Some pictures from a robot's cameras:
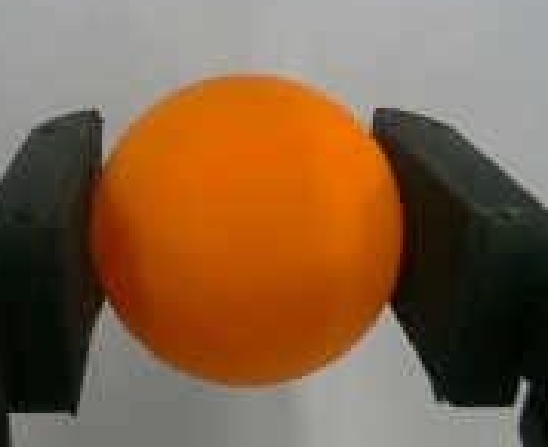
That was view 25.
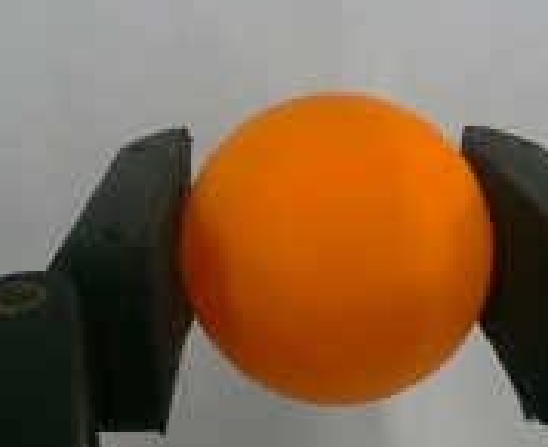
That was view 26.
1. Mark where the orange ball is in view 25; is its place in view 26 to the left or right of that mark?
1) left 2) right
2
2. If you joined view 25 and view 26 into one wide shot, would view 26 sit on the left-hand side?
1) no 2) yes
2
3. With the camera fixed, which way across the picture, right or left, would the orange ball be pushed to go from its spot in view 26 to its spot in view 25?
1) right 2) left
2
